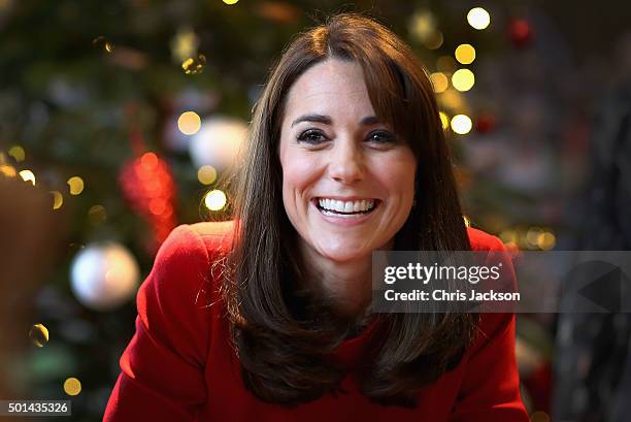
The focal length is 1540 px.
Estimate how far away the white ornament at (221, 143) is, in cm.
190.3
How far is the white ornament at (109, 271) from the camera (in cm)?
187.2
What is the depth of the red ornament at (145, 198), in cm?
195.0
